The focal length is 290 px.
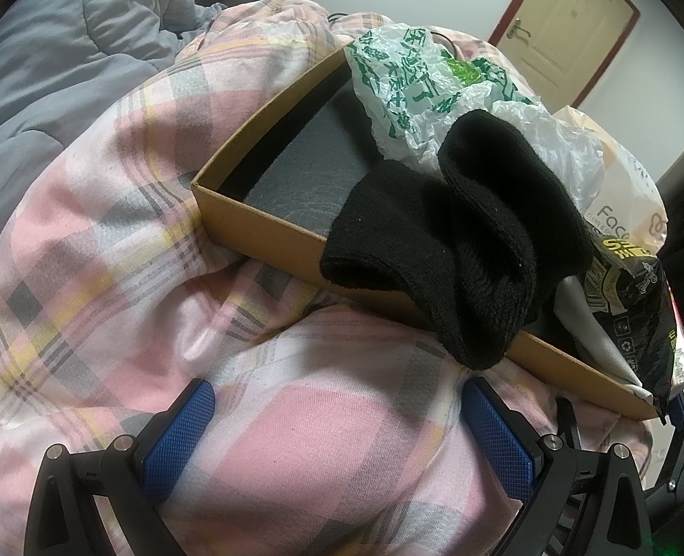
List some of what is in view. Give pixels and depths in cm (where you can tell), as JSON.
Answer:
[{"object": "beige tissue pack", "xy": [627, 202]}, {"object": "black knit sock", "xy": [466, 238], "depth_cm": 8.3}, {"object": "grey quilt", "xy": [40, 68]}, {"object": "black foil pack", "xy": [632, 315]}, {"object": "brown cardboard box", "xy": [258, 221], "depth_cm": 9.1}, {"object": "pink plaid blanket", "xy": [112, 238], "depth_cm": 8.2}]

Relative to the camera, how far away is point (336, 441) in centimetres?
7.8

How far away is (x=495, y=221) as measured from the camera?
74 millimetres

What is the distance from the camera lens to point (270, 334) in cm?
11.9

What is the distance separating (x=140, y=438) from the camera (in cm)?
6.1

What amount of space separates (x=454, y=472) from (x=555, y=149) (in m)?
0.178

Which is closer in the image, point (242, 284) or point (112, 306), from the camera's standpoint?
point (112, 306)

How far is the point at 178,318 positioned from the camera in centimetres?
10.5

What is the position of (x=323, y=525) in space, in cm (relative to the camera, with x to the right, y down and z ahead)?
(-0.5, 7.3, 6.2)

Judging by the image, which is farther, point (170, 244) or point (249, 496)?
point (170, 244)

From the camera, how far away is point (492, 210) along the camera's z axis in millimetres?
77

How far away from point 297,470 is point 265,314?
66 mm

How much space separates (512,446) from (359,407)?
5.1 centimetres

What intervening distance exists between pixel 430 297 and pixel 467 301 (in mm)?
11

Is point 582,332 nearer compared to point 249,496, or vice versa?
point 249,496

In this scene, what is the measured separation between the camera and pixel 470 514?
0.066 metres

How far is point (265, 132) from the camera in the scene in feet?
0.455

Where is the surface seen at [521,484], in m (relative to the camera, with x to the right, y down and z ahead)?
(0.052, 0.058, 0.055)
